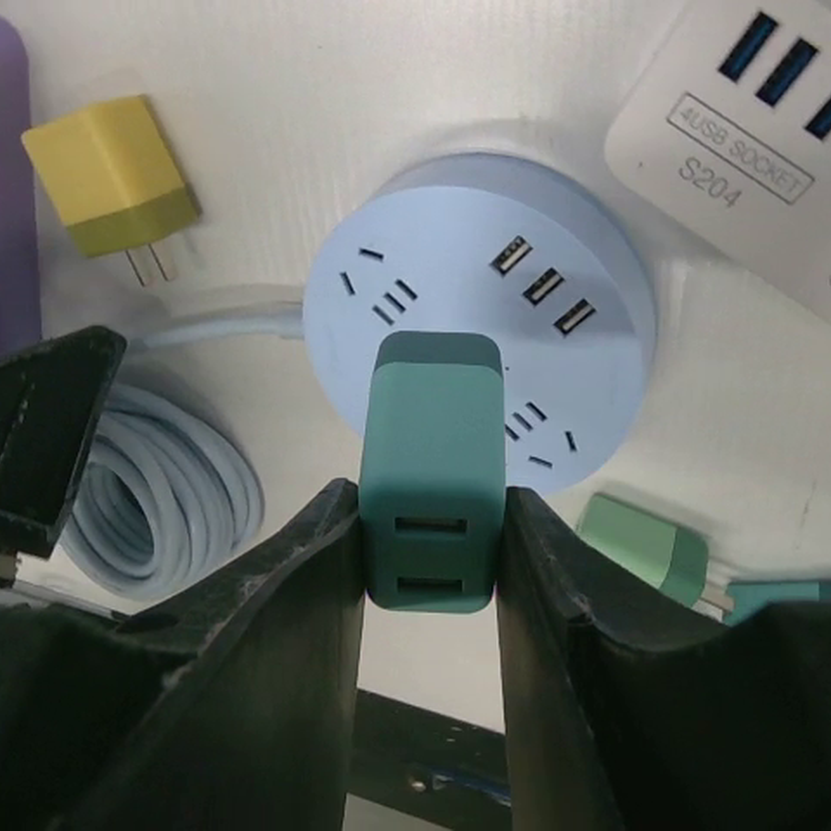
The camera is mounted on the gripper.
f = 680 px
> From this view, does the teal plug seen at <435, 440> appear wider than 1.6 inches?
No.
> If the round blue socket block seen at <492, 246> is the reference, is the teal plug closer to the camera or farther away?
Closer.
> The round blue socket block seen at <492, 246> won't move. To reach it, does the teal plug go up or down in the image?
Up.
